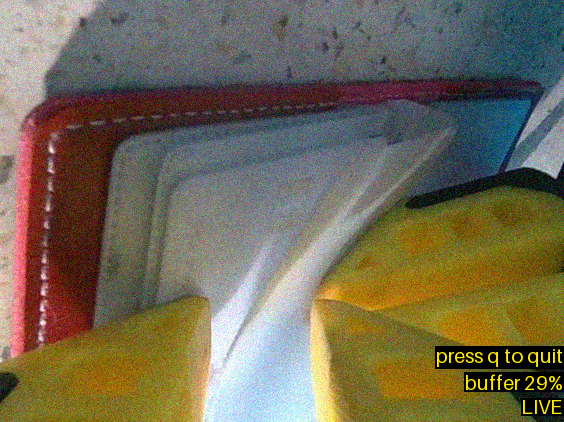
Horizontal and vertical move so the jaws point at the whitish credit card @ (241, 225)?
Adjust 0.1 in to the left and 0.7 in up.
